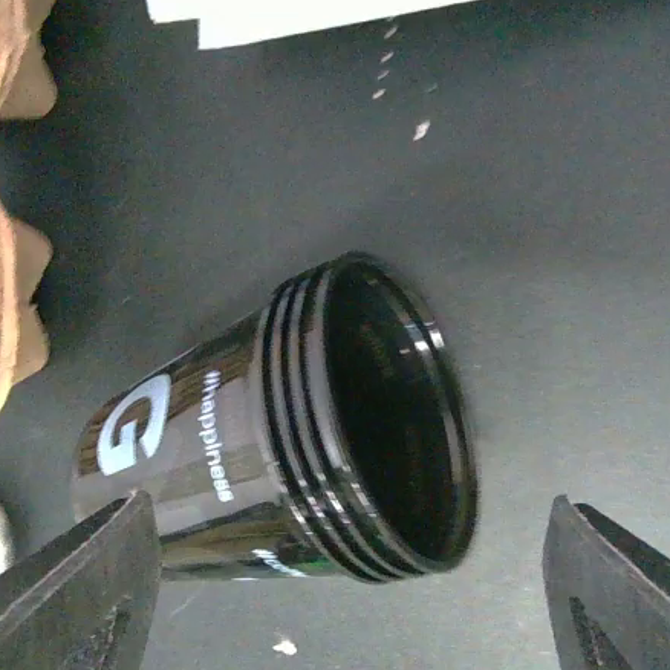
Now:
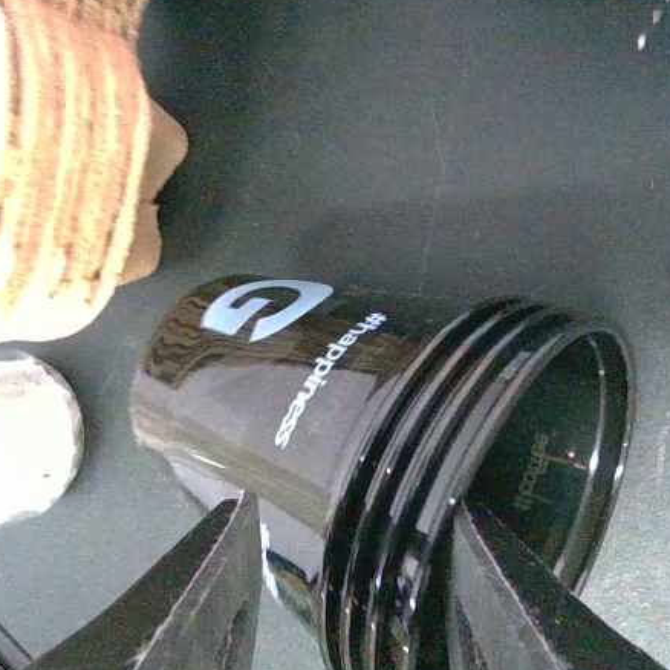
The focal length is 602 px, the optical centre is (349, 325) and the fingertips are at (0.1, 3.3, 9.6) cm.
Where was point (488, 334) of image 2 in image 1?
[289, 305]
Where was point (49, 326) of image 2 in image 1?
out of view
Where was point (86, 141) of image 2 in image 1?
out of view
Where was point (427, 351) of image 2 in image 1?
[259, 340]
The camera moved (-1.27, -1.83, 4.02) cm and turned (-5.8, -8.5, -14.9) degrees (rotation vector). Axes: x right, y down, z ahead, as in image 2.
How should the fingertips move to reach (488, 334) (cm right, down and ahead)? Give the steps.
In image 1: (289, 305)
Lens distortion: small
Without the rotation = (289, 305) rotated by (5.8, 8.5, 14.9) degrees = (393, 241)
Parallax in x = 393 - 488 = -95 px
Pixels from centre = 393 - 349 = 44 px
Depth = (focal length · move right - pixels from centre · move ahead) / parallax = (602 · (-1.27) - 44 · 4.02) / (-95) = (-764.54 - 176.88) / (-95) = -941.42 / (-95) = 9.9 cm
Right of the camera = (x - centre x) · depth / focal length = (488 - 349) · 9.9 / 602 = 2.3 cm
Down from the camera = (y - centre y) · depth / focal length = (334 - 325) · 9.9 / 602 = 0.1 cm
Offset = (right, down, depth) - fingertips = (2.3, 0.1, 9.9) - (0.1, 3.3, 9.6) = (2.2, -3.2, 0.3) cm
Between the fingers? no
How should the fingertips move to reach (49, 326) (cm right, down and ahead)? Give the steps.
In image 1: out of view, so can't triangulate
Depth by eye ≈ 18.1 cm
Right of the camera = (x - centre x) · depth / focal length = (49 - 349) · 18.1 / 602 = -9.0 cm
Down from the camera = (y - centre y) · depth / focal length = (326 - 325) · 18.1 / 602 = 0.0 cm
Offset = (right, down, depth) - fingertips = (-9.0, 0.0, 18.1) - (0.1, 3.3, 9.6) = (-9.1, -3.3, 8.5) cm
Between the fingers? no
